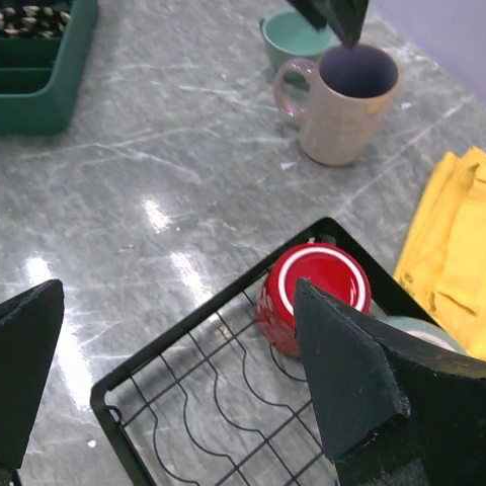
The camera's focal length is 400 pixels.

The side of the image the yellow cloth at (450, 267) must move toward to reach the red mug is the left.
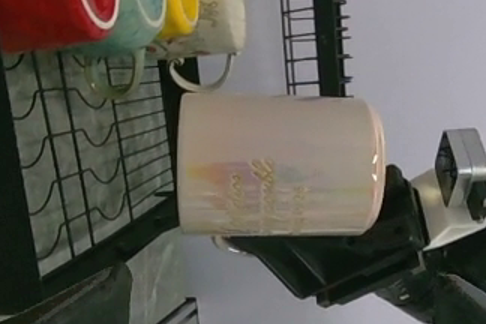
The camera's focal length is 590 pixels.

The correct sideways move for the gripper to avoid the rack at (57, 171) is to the right.
